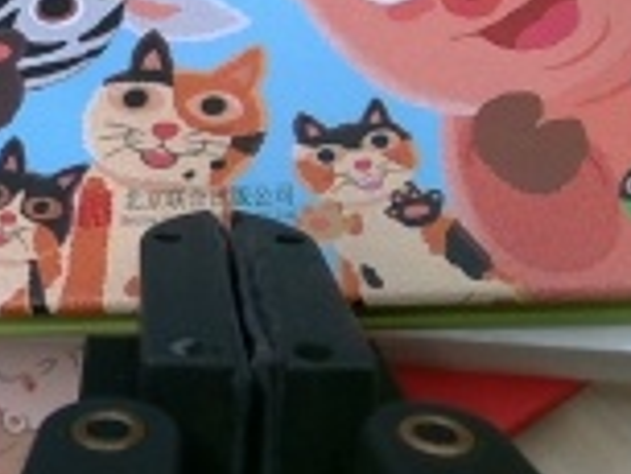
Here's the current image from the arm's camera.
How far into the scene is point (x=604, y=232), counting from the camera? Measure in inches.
4.3 inches.

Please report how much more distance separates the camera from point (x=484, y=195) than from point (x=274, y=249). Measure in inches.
0.8 inches.

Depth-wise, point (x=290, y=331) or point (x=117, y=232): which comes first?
Point (x=290, y=331).

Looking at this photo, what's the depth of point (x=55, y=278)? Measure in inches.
4.0 inches.

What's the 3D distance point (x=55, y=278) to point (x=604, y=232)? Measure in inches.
2.5 inches.

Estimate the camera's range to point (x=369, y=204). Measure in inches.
4.4 inches.

